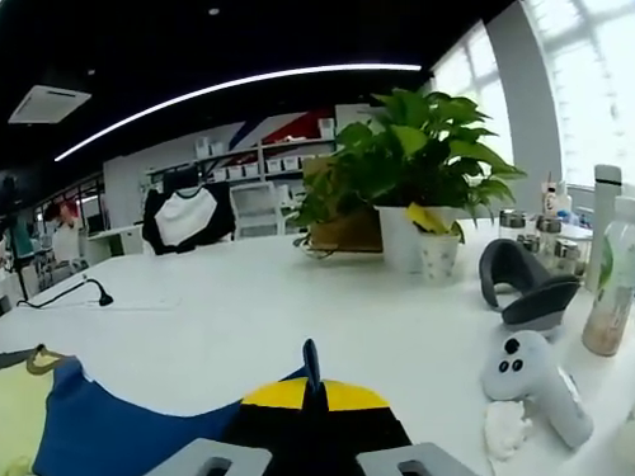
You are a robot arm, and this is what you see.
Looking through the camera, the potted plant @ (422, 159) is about 40.6 cm away.
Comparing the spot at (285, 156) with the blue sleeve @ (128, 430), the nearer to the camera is the blue sleeve @ (128, 430).
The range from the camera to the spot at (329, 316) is 35.9 cm.
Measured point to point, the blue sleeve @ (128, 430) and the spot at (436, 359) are 30.8 cm apart.
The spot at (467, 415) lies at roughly 15.3 cm from the camera.
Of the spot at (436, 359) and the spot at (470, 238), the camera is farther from the spot at (470, 238).
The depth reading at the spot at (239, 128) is 509.6 cm.
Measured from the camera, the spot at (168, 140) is 499.1 cm away.
